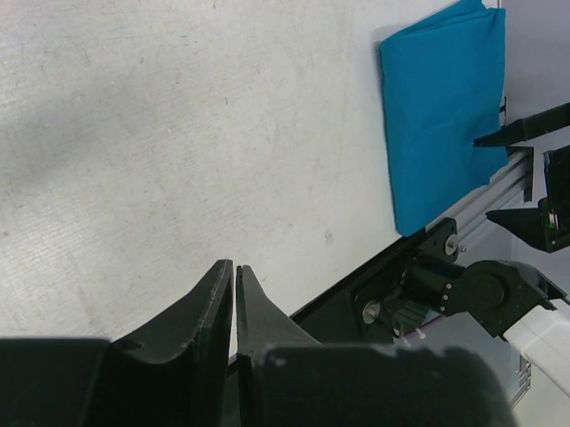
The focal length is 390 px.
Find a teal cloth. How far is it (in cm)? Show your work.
Location: (444, 62)
Edges: (441, 11), (455, 203)
Span in pixels = √((455 − 441)² + (203 − 11)²) = 193 px
Actual span ≈ 21.6 cm
Distance from the camera = focal length × actual span / span in pixels = 390 × 21.6 / 193 = 43.6 cm
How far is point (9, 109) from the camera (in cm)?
23.4
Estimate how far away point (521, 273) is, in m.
0.368
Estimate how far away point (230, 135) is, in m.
0.318
